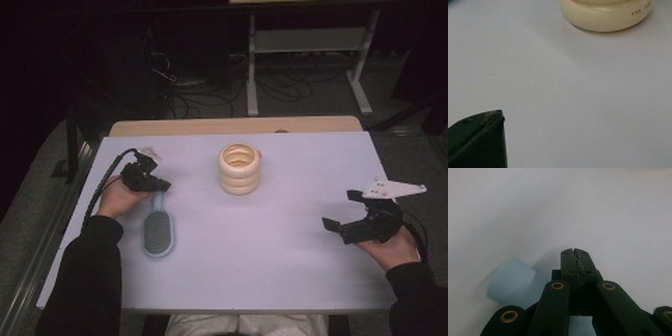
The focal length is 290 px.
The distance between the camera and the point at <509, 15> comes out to 36.0 centimetres.
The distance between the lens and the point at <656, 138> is 19.9 centimetres.
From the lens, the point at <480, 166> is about 7.5 centimetres away.
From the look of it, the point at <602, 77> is 25.6 centimetres from the camera.
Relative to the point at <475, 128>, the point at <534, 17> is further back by 26.9 centimetres.
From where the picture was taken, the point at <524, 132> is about 22.8 centimetres away.
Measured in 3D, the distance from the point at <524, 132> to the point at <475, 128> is 15.3 centimetres.
